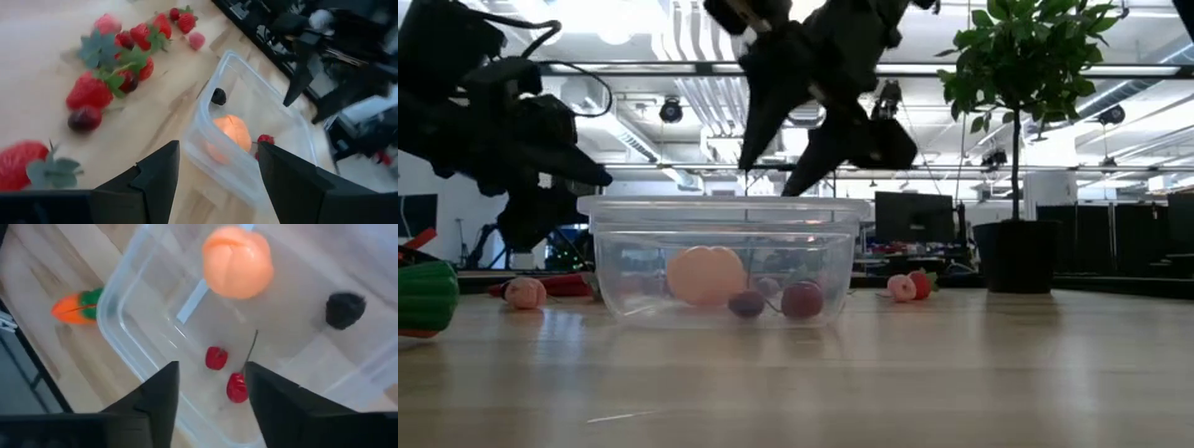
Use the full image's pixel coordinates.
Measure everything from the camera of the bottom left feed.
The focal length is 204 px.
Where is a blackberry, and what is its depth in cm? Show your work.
Position in the image: (345, 309)
Endpoints: (345, 292), (345, 328)
Apparent span = 328 - 292 = 36 px
True span ≈ 2.5 cm
Depth = focal length · true span / apparent span = 204 · 2.5 / 36 = 14.2 cm
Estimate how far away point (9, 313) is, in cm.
35.3
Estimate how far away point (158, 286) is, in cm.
22.3
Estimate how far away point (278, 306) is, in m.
0.175
